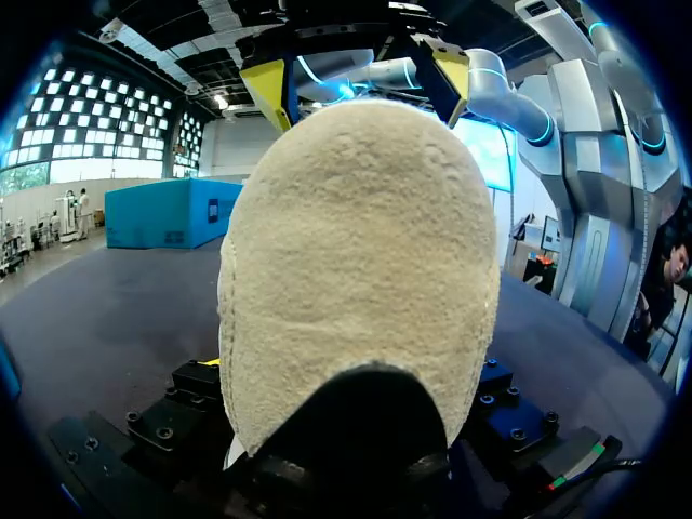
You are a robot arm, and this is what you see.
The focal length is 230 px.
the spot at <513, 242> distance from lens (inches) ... 95.7
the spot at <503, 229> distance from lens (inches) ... 107.6
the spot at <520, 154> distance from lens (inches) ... 20.2
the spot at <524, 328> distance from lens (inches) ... 7.4
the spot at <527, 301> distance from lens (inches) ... 10.3
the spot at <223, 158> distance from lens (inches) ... 207.7
